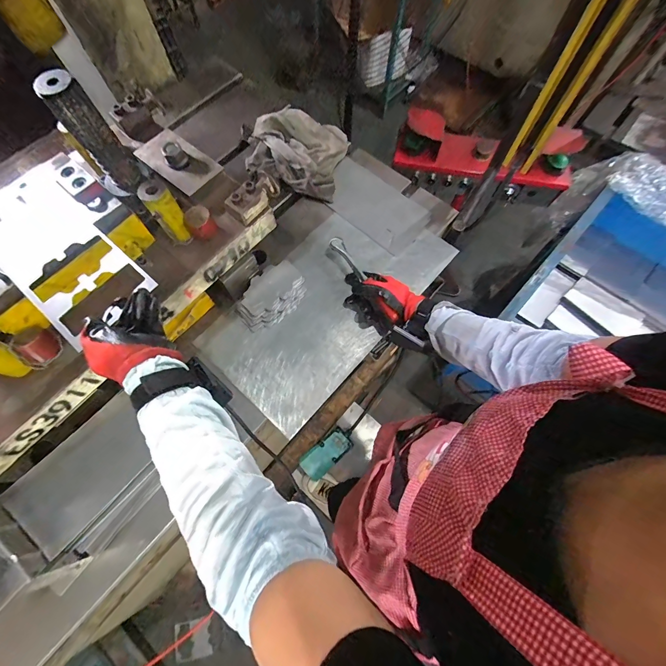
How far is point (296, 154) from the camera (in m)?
0.698
